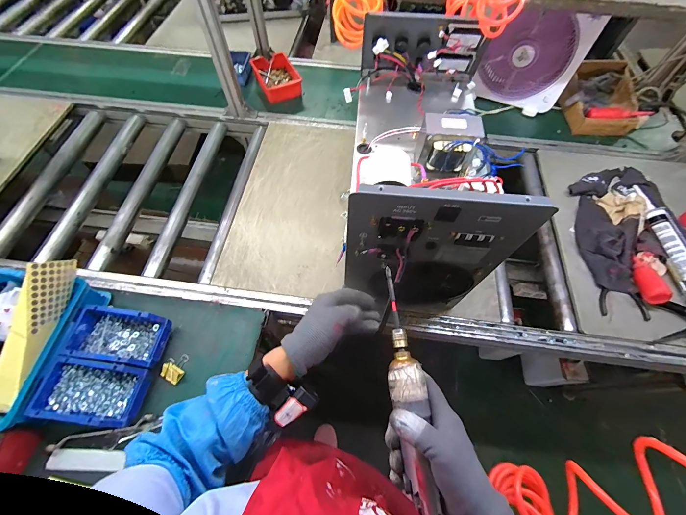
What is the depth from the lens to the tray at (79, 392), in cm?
55.2
